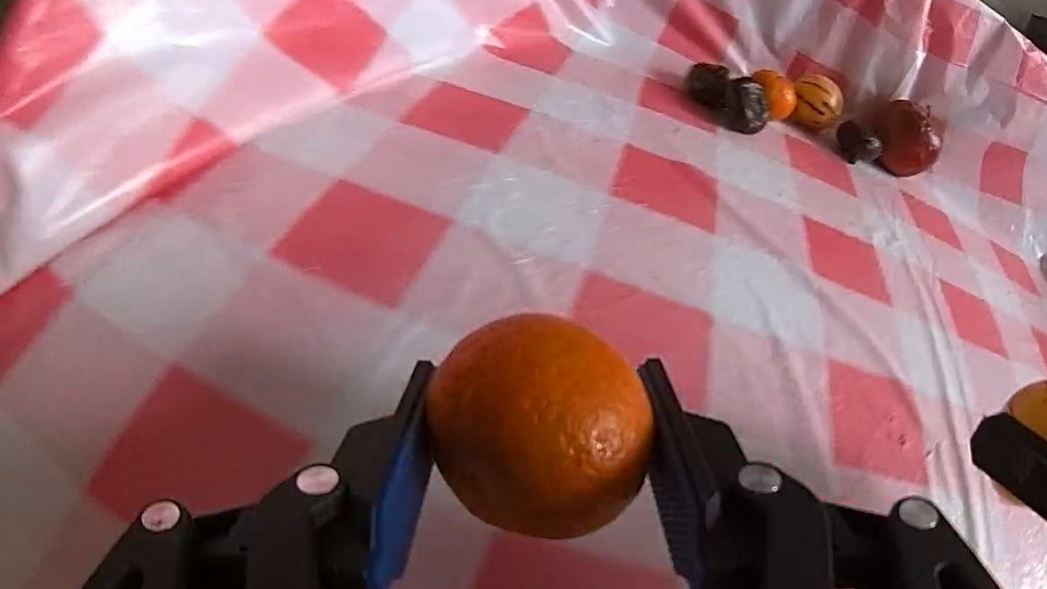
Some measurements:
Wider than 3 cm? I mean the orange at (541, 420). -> Yes
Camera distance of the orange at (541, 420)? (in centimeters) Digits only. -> 8.8
